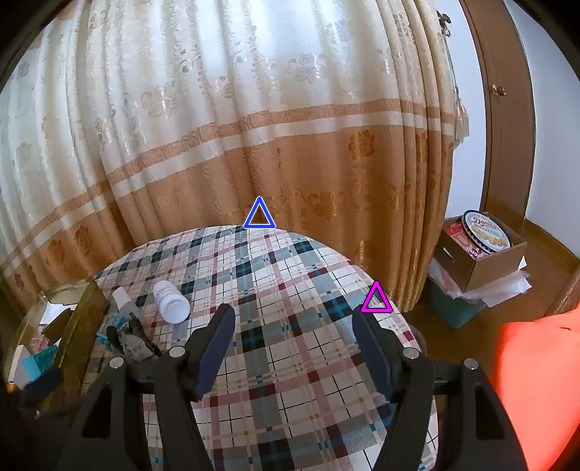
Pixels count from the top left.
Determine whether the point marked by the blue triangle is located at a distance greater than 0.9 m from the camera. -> Nope.
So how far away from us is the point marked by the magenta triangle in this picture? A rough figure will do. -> 0.19 m.
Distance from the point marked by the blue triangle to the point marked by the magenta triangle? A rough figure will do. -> 0.35 m.
